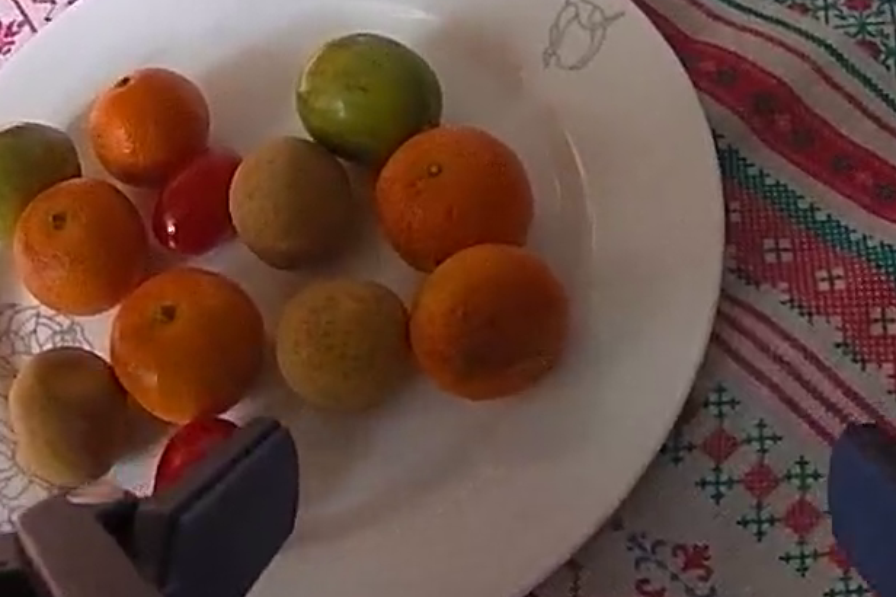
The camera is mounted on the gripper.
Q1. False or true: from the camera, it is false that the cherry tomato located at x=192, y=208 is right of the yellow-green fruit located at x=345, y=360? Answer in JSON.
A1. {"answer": "true"}

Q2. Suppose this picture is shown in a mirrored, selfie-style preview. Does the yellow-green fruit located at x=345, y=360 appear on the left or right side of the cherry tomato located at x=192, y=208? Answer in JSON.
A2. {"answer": "left"}

